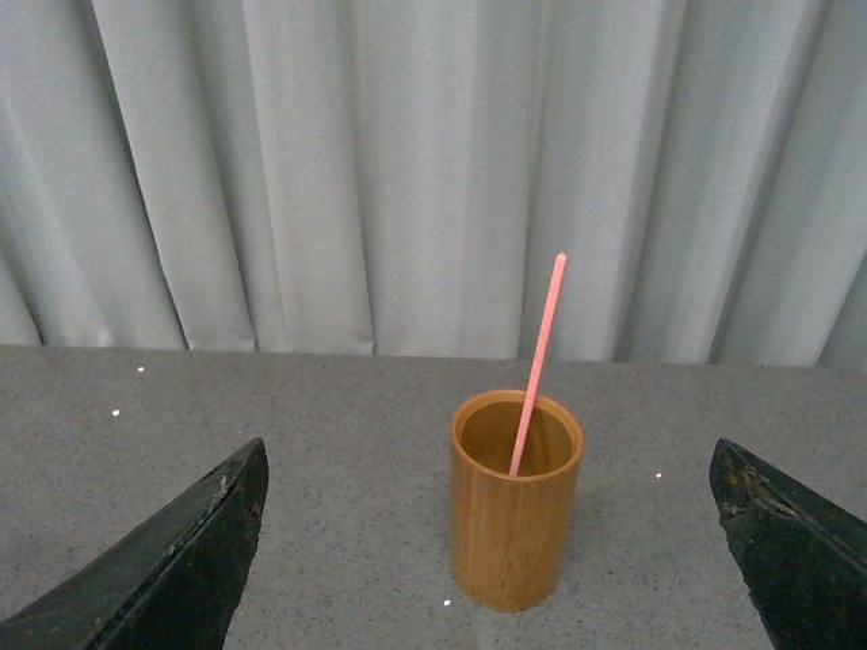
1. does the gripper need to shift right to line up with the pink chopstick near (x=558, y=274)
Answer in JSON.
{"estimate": true}
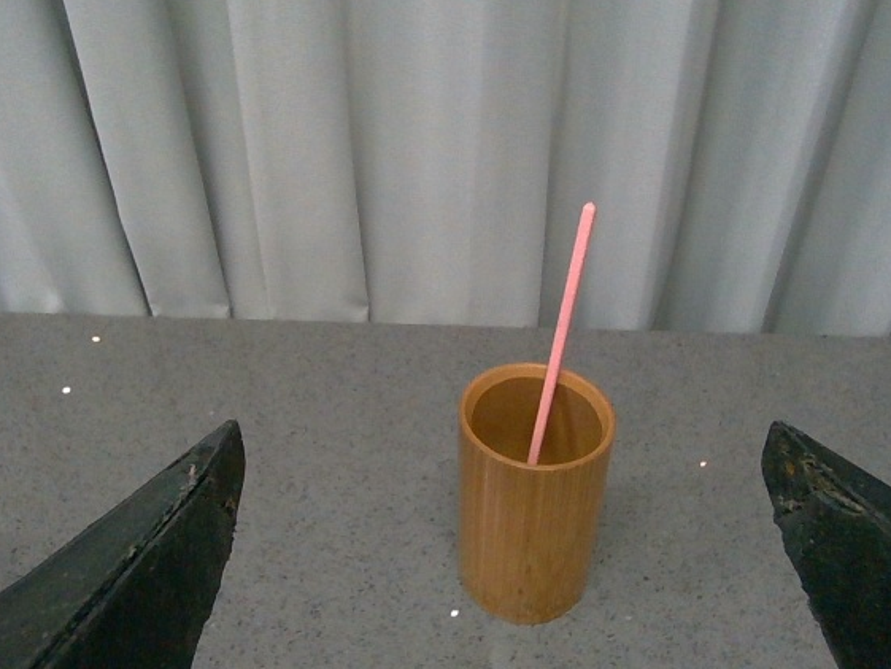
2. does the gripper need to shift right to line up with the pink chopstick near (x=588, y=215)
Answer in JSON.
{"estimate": true}
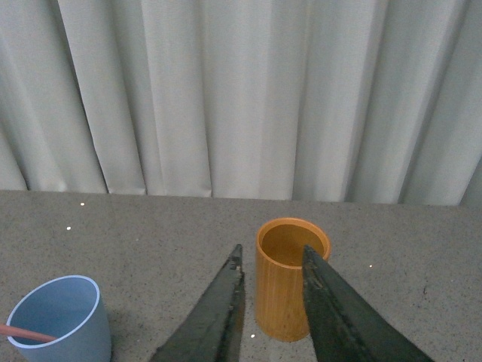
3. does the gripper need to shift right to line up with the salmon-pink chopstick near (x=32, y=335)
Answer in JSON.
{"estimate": false}
